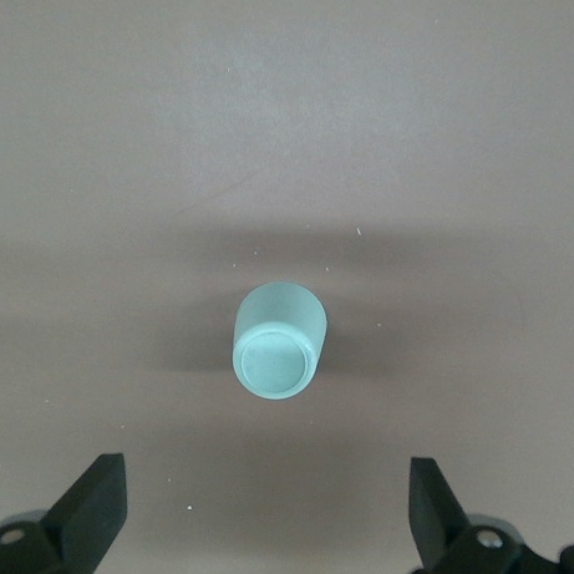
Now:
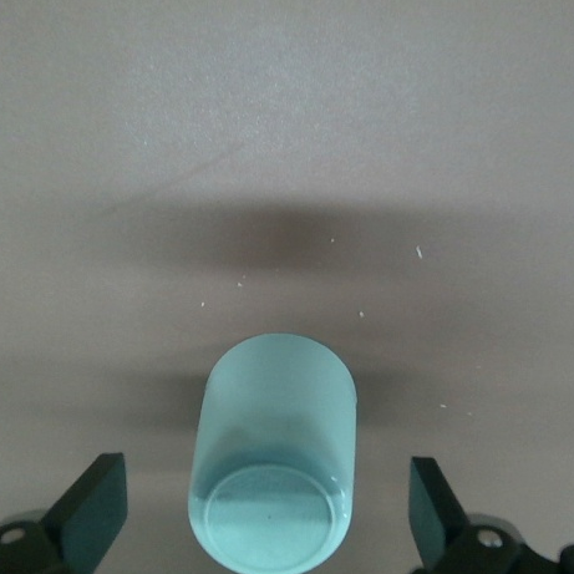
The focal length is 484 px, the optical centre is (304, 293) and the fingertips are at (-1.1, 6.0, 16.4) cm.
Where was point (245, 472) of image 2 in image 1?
[260, 333]
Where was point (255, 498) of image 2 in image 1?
[266, 352]
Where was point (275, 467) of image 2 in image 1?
[274, 330]
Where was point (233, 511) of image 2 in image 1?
[255, 359]
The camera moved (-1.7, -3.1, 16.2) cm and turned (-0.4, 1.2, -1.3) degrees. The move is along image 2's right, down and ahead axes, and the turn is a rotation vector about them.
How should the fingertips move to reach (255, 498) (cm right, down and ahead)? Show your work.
Match in image 1: (266, 352)
Lens distortion: small
Without the rotation = (266, 352) rotated by (0.4, -1.2, 1.3) degrees = (255, 348)
Shift in y = 348 - 498 = -150 px
Pixels from centre = 348 - 293 = 55 px
Depth = (focal length * move down - pixels from centre * move ahead) / shift = (484 * (-3.1) - 55 * 16.2) / (-150) = (-1500.4 - 891) / (-150) = -2391.4 / (-150) = 15.9 cm
Right of the camera = (x - centre x) * depth / focal length = (255 - 304) * 15.9 / 484 = -1.6 cm
Down from the camera = (y - centre y) * depth / focal length = (498 - 293) * 15.9 / 484 = 6.7 cm
Offset = (right, down, depth) - fingertips = (-1.6, 6.7, 15.9) - (-1.1, 6.0, 16.4) = (-0.5, 0.7, -0.5) cm
Between the fingers? yes
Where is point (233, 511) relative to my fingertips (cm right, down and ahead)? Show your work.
Match in image 1: (255, 359)
Lens distortion: small
Without the rotation = (255, 359) rotated by (0.4, -1.2, 1.3) degrees = (243, 354)
Shift in y = 354 - 511 = -157 px
Pixels from centre = 354 - 293 = 61 px
Depth = (focal length * move down - pixels from centre * move ahead) / shift = (484 * (-3.1) - 61 * 16.2) / (-157) = (-1500.4 - 988.2) / (-157) = -2488.6 / (-157) = 15.9 cm
Right of the camera = (x - centre x) * depth / focal length = (233 - 304) * 15.9 / 484 = -2.3 cm
Down from the camera = (y - centre y) * depth / focal length = (511 - 293) * 15.9 / 484 = 7.2 cm
Offset = (right, down, depth) - fingertips = (-2.3, 7.2, 15.9) - (-1.1, 6.0, 16.4) = (-1.2, 1.2, -0.5) cm
Between the fingers? maybe
